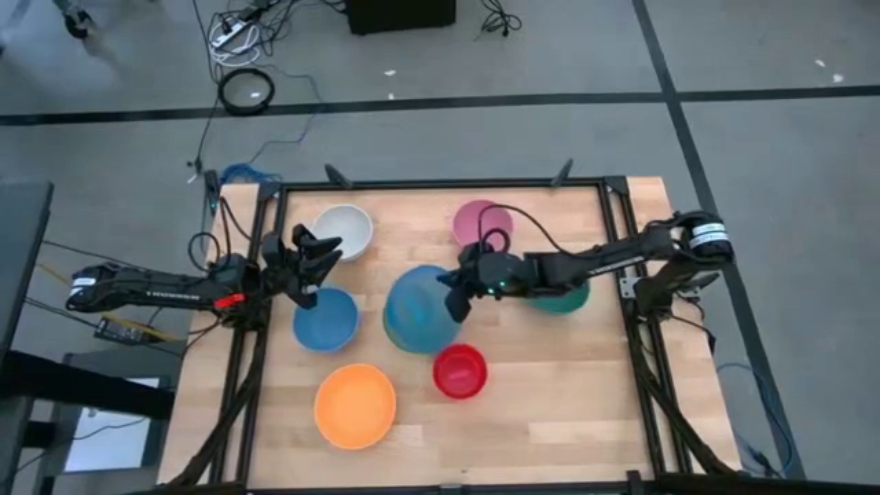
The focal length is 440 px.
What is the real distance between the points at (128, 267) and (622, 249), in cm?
86.7
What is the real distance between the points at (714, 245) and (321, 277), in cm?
66.3
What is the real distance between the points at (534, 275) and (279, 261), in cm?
45.9
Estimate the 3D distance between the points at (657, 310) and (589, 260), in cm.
28.0
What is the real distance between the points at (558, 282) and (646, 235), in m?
0.160
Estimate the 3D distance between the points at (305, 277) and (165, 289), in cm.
26.6
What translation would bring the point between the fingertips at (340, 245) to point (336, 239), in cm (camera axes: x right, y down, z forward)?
-1.0, -1.1, 1.1
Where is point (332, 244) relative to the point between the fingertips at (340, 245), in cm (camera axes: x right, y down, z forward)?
-2.0, -0.3, 1.8
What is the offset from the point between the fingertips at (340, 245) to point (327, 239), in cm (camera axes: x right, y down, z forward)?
-2.7, -1.1, 1.4
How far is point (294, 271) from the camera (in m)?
0.798
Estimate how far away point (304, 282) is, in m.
0.798
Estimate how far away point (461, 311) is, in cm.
82.6
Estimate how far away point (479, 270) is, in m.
0.830
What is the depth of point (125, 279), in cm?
78.1
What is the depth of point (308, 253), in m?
0.859
